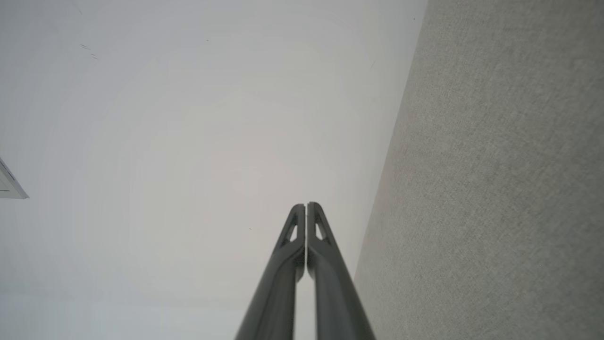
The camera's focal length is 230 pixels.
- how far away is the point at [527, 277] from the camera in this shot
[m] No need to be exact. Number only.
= 0.13
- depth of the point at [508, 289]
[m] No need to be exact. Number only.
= 0.15
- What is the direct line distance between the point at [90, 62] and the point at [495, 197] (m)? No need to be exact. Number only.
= 0.66
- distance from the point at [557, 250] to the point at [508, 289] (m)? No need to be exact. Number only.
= 0.04
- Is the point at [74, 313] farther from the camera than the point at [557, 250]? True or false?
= True.
